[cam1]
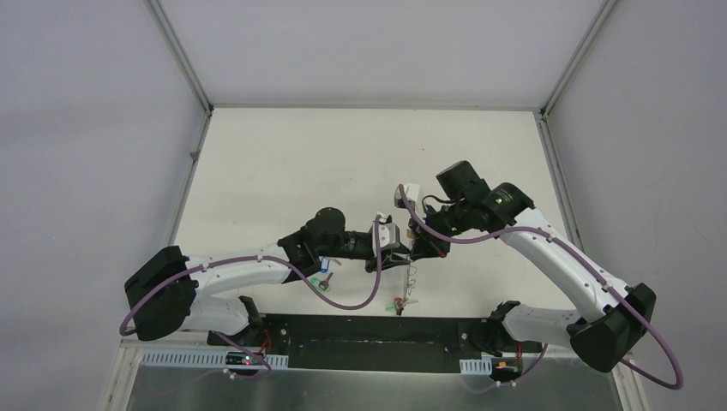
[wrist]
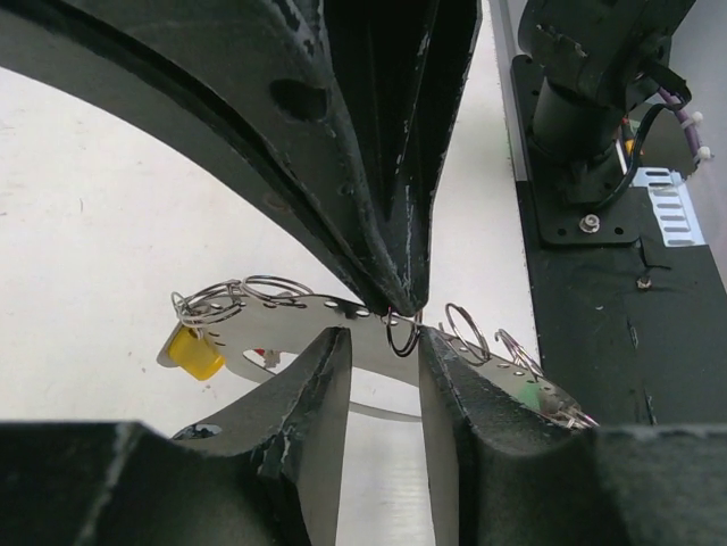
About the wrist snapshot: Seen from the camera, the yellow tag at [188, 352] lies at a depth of 7.1 inches.
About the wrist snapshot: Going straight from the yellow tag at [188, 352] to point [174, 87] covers 4.9 inches.
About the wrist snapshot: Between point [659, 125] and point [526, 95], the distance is 4.3 inches.
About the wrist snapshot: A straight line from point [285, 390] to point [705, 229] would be 14.1 inches long.
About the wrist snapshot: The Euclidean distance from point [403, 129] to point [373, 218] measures 0.8 inches.
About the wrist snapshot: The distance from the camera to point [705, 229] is 13.3 inches.
